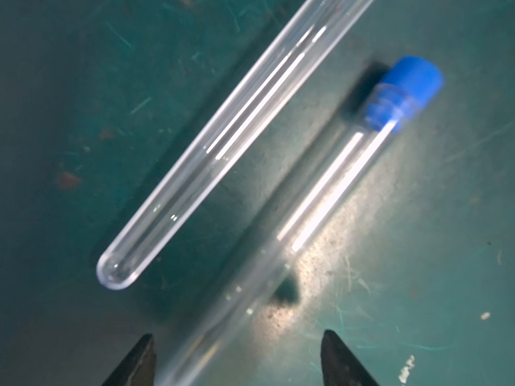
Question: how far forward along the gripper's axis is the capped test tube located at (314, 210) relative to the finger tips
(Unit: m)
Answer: 0.023

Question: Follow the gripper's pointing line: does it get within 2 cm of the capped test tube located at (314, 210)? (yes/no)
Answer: No.

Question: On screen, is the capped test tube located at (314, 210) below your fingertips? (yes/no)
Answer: No.

